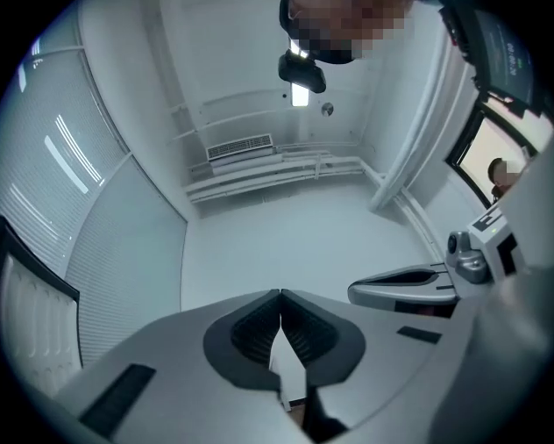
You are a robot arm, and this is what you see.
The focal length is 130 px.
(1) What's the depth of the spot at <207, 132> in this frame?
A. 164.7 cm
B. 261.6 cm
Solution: A
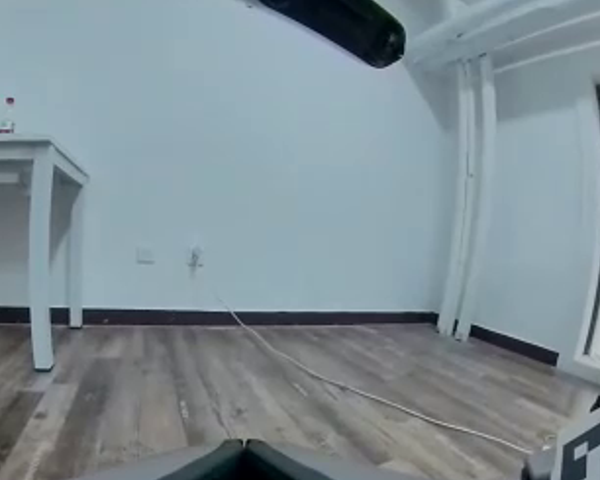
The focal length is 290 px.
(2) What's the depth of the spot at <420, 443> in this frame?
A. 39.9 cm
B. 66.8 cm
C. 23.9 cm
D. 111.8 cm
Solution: B
